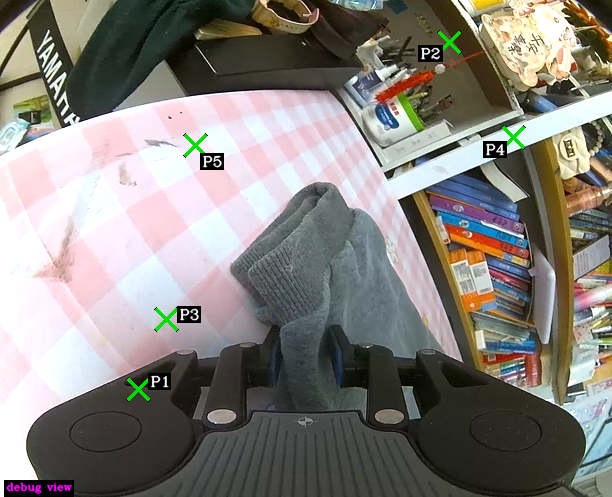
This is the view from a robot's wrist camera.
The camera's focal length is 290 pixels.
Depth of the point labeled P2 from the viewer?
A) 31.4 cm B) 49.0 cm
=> B) 49.0 cm
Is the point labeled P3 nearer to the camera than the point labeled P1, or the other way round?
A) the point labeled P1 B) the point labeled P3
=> A) the point labeled P1
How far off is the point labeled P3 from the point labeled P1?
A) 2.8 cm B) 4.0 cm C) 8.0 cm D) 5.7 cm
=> D) 5.7 cm
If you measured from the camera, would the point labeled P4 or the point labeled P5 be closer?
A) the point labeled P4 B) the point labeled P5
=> B) the point labeled P5
